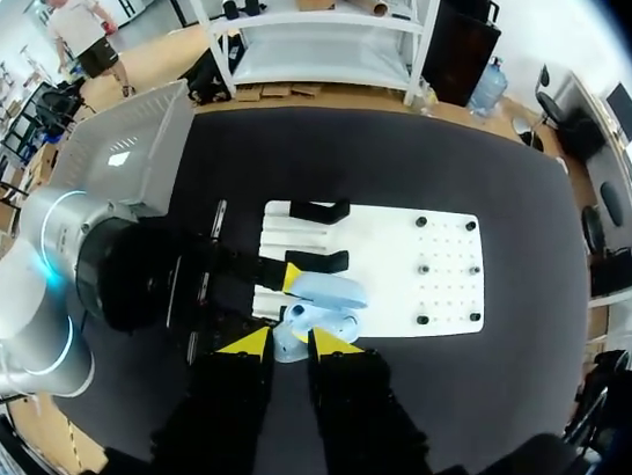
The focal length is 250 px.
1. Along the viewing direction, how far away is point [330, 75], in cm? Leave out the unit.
124.0
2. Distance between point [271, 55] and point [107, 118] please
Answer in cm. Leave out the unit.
141.7
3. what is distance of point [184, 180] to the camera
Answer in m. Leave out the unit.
0.331
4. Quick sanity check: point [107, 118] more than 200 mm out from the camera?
Yes.
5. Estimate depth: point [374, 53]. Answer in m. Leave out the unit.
1.301
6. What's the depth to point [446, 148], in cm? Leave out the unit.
33.9
